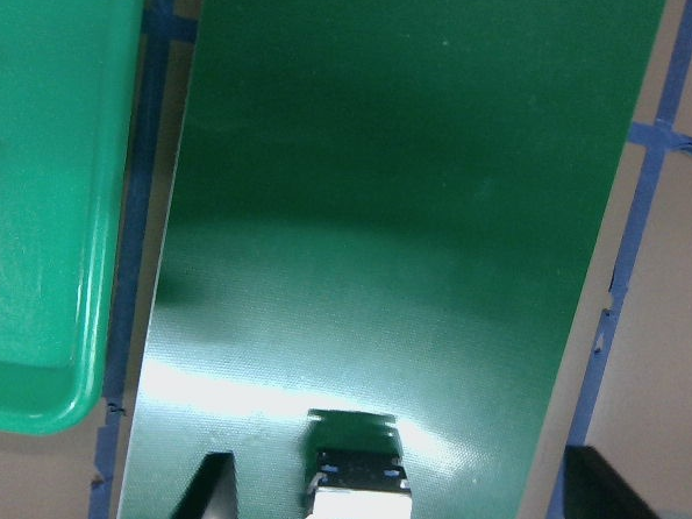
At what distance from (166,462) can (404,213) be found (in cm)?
12.5

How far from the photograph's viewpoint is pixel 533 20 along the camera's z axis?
0.178 metres

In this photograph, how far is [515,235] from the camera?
0.189 meters

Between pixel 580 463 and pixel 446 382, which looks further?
pixel 446 382

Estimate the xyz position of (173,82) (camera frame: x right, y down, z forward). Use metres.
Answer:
(-0.076, -0.078, 0.239)

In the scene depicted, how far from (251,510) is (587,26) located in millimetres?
210

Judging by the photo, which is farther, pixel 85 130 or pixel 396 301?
pixel 85 130

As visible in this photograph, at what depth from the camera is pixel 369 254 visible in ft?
0.618

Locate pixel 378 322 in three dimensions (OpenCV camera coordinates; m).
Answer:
(0.012, 0.023, 0.193)

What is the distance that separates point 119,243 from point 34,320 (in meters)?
0.053

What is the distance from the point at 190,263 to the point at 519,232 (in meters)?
0.115

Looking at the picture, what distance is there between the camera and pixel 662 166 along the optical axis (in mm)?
261

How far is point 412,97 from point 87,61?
0.474ft

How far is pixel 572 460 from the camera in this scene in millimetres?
137

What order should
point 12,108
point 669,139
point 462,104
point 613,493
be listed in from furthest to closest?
point 669,139 → point 12,108 → point 462,104 → point 613,493

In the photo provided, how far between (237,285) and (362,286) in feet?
0.143

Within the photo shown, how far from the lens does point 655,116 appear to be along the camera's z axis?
257 millimetres

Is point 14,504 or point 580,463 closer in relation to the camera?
point 580,463

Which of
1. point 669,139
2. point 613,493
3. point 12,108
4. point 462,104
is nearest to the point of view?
point 613,493

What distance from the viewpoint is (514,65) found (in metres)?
0.180

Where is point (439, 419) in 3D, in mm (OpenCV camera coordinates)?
(35, 60, 200)

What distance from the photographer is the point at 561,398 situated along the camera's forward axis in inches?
11.00

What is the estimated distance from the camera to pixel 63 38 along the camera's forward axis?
229mm
